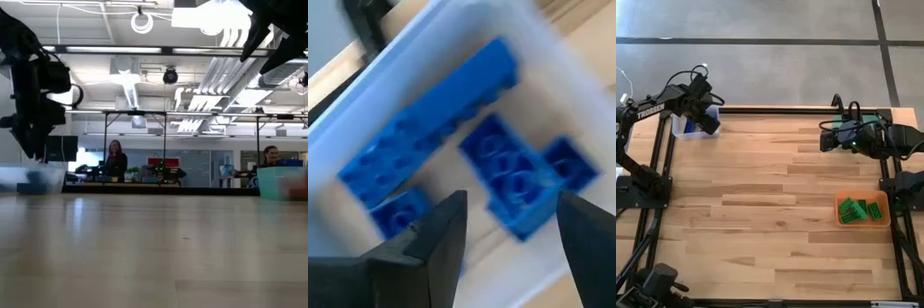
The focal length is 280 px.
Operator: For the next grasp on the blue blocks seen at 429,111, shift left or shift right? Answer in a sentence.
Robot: Measured against the claw, the blue blocks seen at 429,111 lies left.
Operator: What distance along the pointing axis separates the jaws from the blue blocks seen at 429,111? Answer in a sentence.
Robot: Looking down the gripper's axis, the fingertips are behind the blue blocks seen at 429,111 by 5.3cm.
